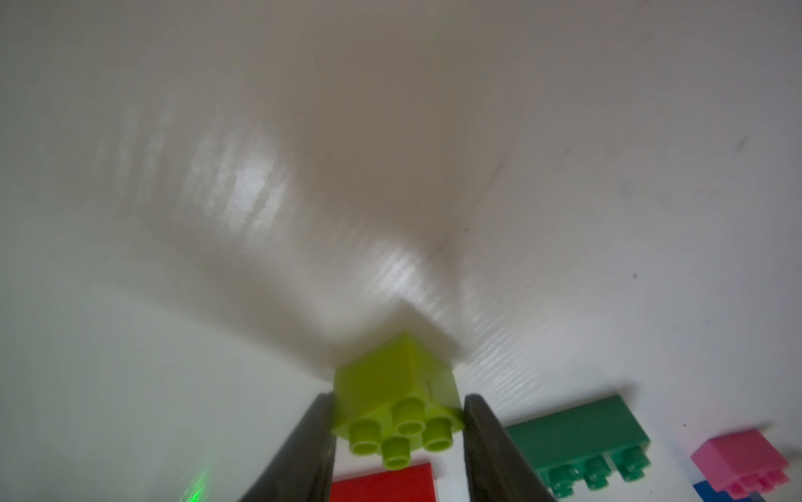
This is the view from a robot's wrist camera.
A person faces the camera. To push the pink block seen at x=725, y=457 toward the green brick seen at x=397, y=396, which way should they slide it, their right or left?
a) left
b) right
b
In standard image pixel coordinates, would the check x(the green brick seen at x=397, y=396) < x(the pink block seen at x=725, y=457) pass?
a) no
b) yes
b
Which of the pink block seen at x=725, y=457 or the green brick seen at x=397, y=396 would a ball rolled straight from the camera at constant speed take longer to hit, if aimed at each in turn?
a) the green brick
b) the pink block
b
